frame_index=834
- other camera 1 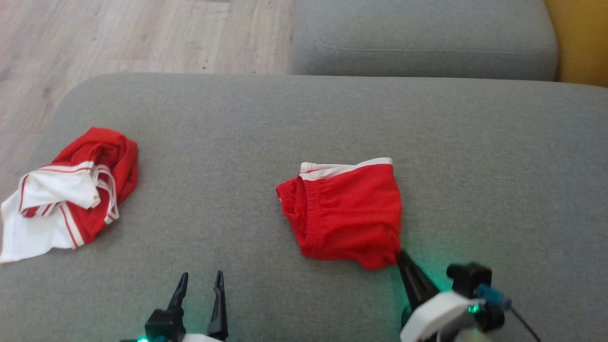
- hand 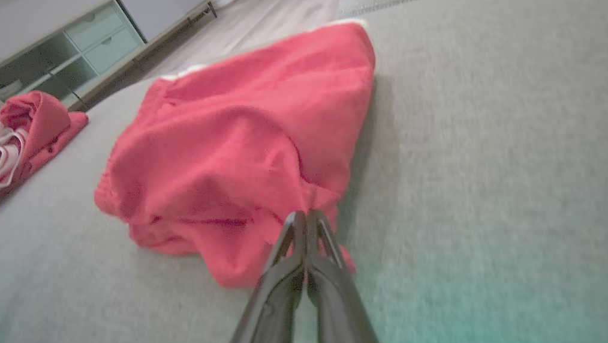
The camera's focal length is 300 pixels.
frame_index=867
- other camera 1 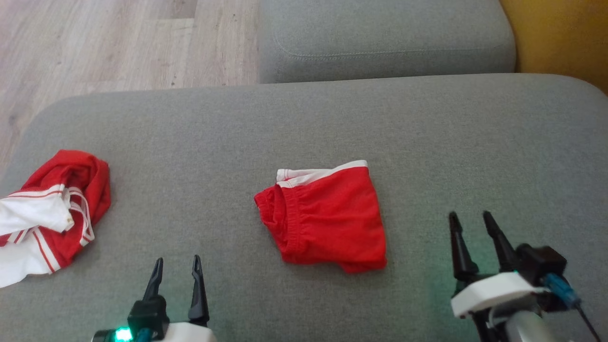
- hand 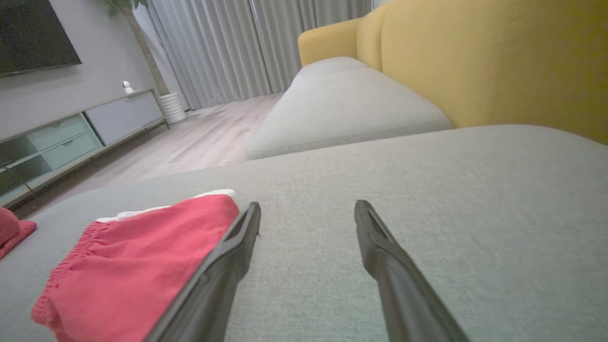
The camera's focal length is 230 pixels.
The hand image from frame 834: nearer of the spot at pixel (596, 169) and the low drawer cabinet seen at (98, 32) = The spot at pixel (596, 169).
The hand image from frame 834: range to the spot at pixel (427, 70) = 0.19 meters.
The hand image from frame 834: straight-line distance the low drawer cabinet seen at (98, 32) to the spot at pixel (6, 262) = 2.16 meters.
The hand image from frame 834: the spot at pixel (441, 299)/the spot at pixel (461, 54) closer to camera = The spot at pixel (441, 299).
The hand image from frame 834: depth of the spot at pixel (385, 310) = 0.11 meters.
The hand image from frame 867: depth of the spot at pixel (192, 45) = 3.32 meters.
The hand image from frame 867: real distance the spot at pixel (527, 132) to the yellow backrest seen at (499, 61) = 0.18 meters.
